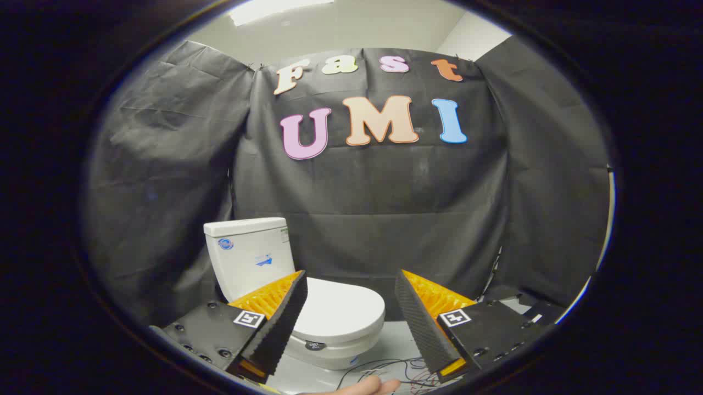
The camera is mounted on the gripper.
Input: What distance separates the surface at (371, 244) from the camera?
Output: From where the picture was taken, the surface at (371, 244) is about 83.7 cm away.
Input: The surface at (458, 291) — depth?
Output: The surface at (458, 291) has a depth from the camera of 76.9 cm.
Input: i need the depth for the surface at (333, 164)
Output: The camera sees the surface at (333, 164) at a depth of 83.3 cm.
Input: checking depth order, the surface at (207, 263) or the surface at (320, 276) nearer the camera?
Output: Of the two, the surface at (207, 263) and the surface at (320, 276), the one nearest the camera is the surface at (207, 263).
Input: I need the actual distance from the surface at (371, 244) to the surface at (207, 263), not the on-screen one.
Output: The segment joining the surface at (371, 244) and the surface at (207, 263) has a length of 78.7 cm.
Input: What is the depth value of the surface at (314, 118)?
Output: From the viewpoint of this photo, the surface at (314, 118) is 80.3 cm away.
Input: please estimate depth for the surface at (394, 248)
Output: The surface at (394, 248) lies at roughly 82.4 cm from the camera.
